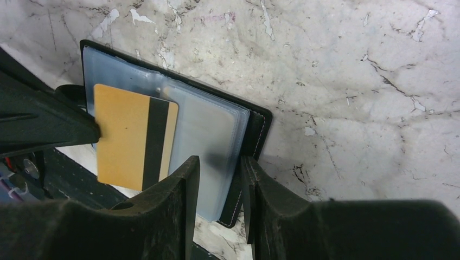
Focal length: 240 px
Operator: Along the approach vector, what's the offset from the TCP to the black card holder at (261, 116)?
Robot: approx. 1.5 centimetres
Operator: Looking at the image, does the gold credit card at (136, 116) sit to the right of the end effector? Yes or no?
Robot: no
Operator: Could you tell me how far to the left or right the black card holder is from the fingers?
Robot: right by 2.5 centimetres
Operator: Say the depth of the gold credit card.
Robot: approx. 15.6 centimetres
